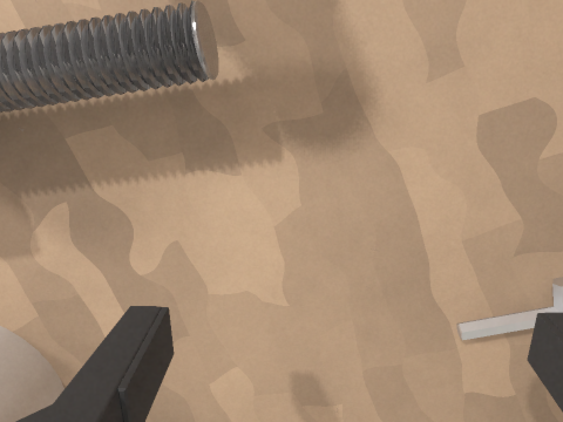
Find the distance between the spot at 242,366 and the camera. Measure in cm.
18.2 cm.
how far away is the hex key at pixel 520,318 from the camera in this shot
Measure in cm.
Depth: 16.1 cm.
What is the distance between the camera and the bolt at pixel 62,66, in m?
Looks like 0.114 m.
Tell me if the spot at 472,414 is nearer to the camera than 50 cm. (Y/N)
Y
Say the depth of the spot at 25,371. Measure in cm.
Close to 17.6 cm.
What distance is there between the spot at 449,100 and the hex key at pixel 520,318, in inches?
Somewhere around 3.3 in.
